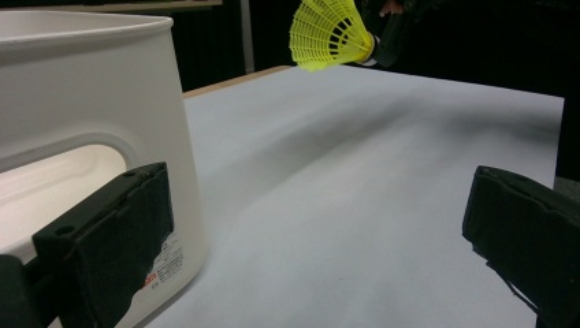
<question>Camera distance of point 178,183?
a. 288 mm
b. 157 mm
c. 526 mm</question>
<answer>b</answer>
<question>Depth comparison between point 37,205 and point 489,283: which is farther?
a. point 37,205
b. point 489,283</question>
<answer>a</answer>
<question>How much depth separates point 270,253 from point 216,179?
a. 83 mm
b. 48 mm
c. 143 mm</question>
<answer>a</answer>
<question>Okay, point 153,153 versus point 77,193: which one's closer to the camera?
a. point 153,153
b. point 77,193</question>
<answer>a</answer>
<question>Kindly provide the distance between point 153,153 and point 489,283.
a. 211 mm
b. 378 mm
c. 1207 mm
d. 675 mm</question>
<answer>a</answer>
